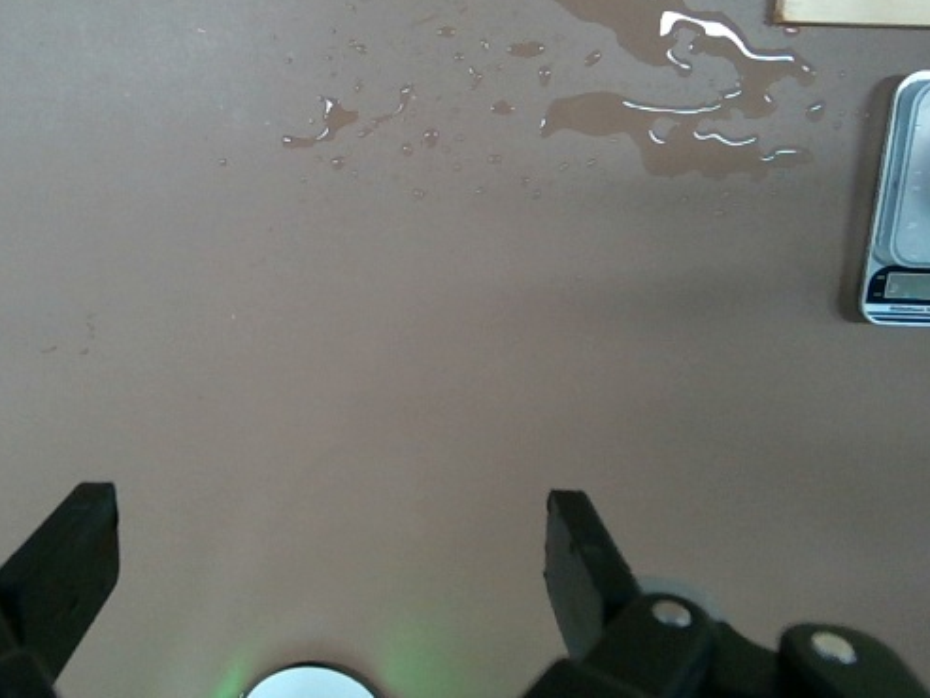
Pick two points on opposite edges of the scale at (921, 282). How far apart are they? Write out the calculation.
Real size ≈ 20.4 cm
Edges: (918, 72), (918, 325)
Size in pixels = 325 − 72 = 253 px
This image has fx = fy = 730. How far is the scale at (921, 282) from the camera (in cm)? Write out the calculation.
Depth = focal length × real size / size in pixels = 730 × 20.4 / 253 = 58.9 cm
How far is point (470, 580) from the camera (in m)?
0.680
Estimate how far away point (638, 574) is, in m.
0.673
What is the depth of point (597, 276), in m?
0.616
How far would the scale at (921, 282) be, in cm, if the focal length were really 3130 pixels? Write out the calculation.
Depth = focal length × real size / size in pixels = 3130 × 20.4 / 253 = 252.4 cm
